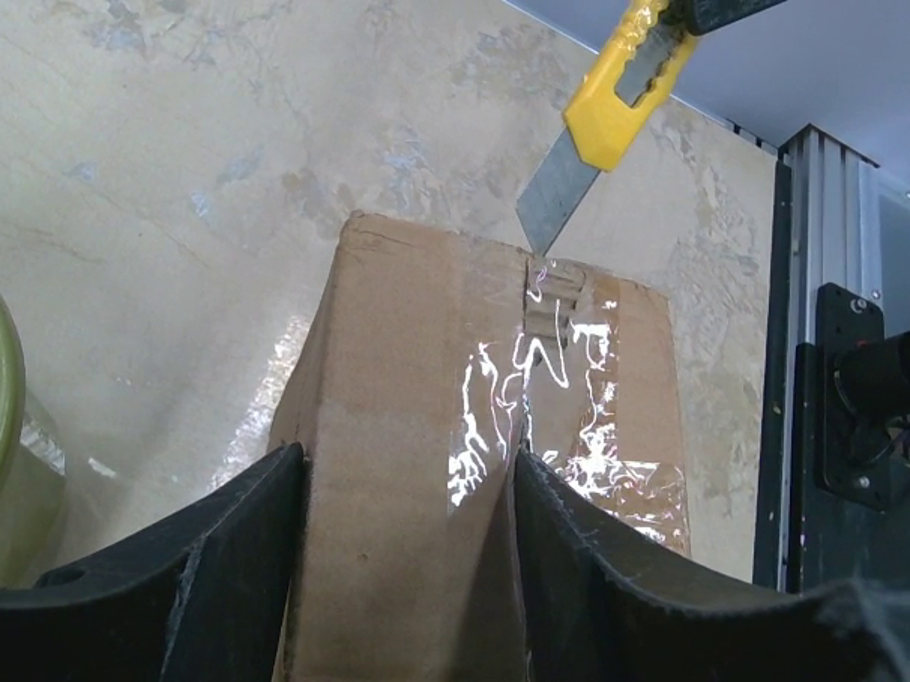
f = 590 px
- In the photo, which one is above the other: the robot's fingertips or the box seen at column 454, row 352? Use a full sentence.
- In the photo, the box seen at column 454, row 352 is above the robot's fingertips.
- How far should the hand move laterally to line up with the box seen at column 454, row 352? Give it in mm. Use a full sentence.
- Measured sideways from the fingers, the position of the box seen at column 454, row 352 is 12 millimetres to the right.
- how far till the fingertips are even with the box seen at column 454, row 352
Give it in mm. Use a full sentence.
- Counting only the direction the gripper points, the box seen at column 454, row 352 is ahead of the jaw tips by 21 millimetres.
